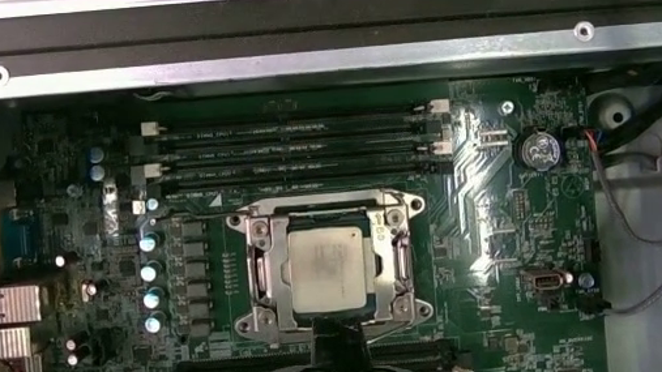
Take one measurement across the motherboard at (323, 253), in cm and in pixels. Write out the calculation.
Real span ≈ 30.4 cm
Edge pixels: (4, 263), (598, 246)
Span in the image = √((598 - 4)² + (263 - 246)²) = 594 px
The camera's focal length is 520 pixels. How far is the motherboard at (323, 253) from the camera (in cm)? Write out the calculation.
Distance = focal length · real span / span in the image = 520 · 30.4 / 594 = 26.6 cm
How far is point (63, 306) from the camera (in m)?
0.265
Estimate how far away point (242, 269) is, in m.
0.268
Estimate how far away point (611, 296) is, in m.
0.285
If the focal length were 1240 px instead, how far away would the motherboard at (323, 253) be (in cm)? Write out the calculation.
Distance = focal length · real span / span in the image = 1240 · 30.4 / 594 = 63.5 cm
